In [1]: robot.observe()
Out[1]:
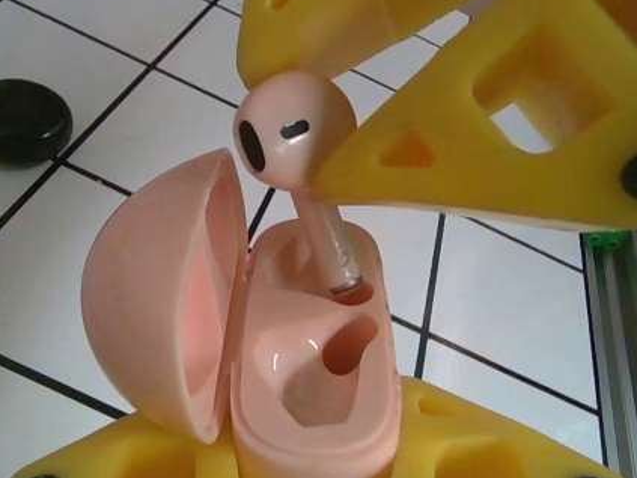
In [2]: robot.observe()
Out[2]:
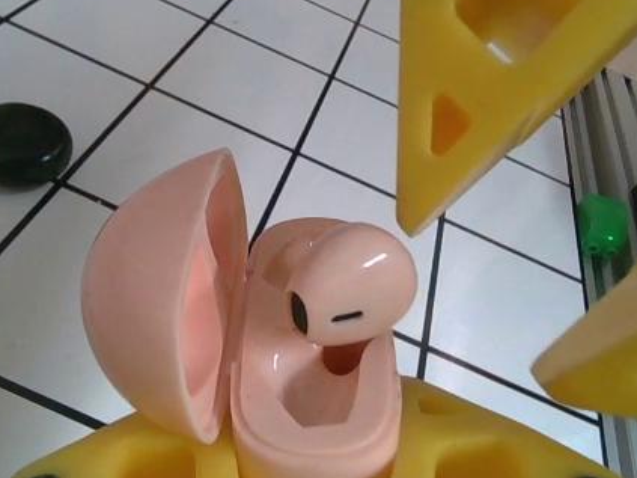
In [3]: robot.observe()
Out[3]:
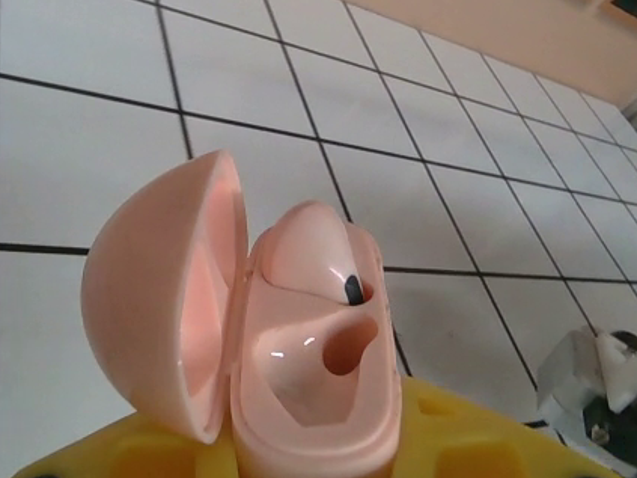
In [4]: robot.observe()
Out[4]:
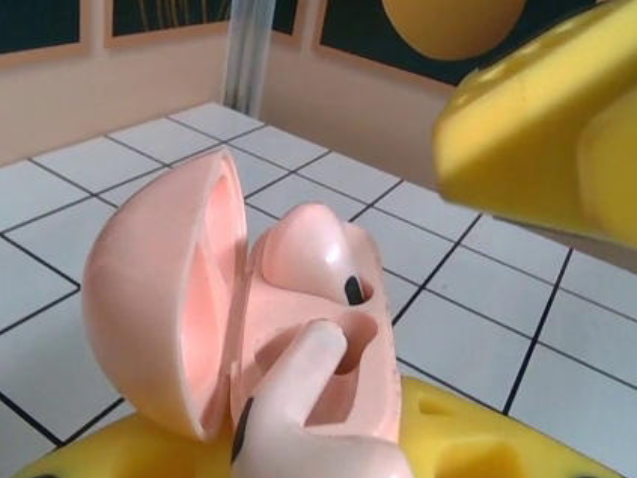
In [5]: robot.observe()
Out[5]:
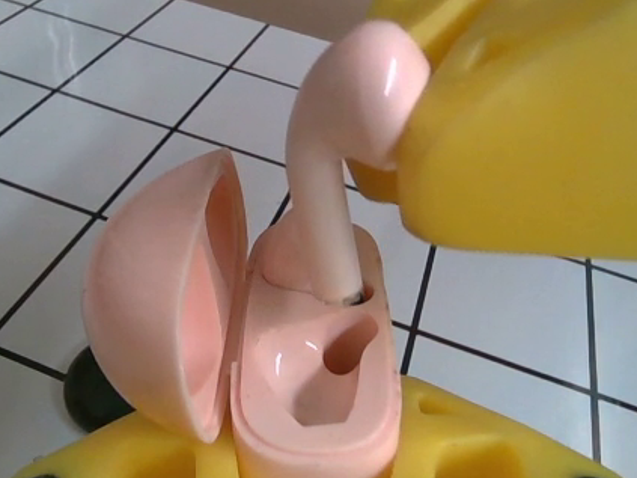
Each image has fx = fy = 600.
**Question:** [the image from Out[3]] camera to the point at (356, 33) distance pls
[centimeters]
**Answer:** 52.3 cm

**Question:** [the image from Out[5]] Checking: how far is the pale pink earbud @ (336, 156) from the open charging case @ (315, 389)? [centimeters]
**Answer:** 3.0 cm

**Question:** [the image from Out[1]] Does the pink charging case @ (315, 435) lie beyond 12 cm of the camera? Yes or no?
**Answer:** no

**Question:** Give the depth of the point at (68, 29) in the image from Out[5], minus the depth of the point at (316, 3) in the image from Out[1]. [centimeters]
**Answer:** 43.3 cm

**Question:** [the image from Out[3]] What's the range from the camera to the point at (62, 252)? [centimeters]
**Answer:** 24.8 cm

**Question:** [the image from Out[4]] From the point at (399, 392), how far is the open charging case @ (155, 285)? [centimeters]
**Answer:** 3.2 cm

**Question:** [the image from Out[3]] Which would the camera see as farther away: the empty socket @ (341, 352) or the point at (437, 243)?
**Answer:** the point at (437, 243)

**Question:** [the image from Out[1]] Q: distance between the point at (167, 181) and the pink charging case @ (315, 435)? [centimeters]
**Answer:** 3.7 cm

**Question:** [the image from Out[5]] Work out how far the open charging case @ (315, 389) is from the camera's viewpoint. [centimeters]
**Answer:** 7.7 cm

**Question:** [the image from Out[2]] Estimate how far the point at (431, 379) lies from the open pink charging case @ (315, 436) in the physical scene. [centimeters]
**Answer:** 24.0 cm

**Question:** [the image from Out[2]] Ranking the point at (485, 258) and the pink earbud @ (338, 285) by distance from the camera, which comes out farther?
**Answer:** the point at (485, 258)

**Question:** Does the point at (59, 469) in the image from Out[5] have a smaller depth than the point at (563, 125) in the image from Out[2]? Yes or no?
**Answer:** yes

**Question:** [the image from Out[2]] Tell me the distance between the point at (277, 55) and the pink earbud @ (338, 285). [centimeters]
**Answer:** 39.4 cm

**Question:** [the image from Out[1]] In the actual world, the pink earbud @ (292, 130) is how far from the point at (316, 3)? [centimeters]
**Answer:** 1.5 cm

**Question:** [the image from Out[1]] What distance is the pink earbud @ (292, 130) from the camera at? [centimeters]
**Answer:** 7.1 cm

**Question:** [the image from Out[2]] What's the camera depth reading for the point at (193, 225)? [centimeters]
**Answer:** 7.0 cm

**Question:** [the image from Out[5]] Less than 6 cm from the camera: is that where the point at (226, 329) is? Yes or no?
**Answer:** no

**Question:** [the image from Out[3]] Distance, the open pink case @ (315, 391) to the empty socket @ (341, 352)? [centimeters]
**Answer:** 0.7 cm

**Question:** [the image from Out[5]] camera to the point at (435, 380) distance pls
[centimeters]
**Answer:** 31.9 cm

